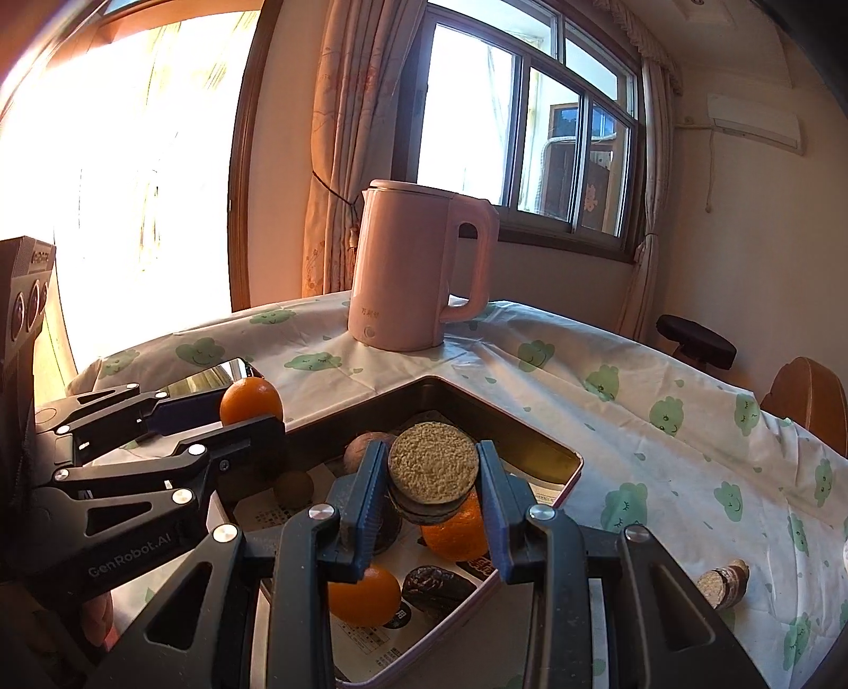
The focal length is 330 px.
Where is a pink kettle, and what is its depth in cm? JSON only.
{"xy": [411, 223], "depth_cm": 35.9}
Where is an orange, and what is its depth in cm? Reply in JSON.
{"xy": [369, 601], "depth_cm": 11.7}
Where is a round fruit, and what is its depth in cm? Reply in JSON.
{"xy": [252, 398], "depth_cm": 14.0}
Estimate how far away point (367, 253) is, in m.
0.39
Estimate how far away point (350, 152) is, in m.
0.80
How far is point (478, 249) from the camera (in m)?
0.38
